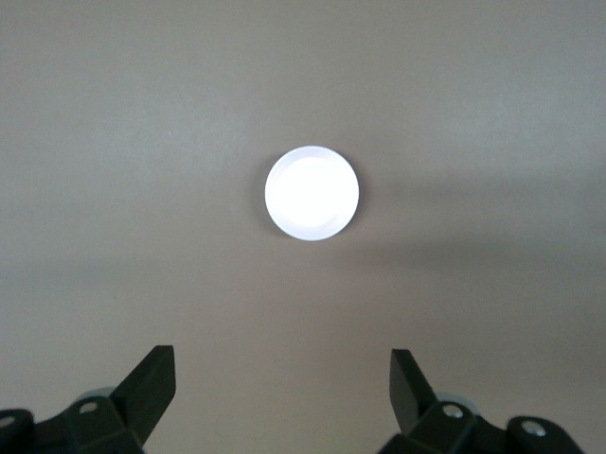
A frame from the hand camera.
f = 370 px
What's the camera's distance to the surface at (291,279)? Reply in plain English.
That's 21.0 inches.
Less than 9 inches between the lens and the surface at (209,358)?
Nope.
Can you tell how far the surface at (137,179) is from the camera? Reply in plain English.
Around 20.1 inches.
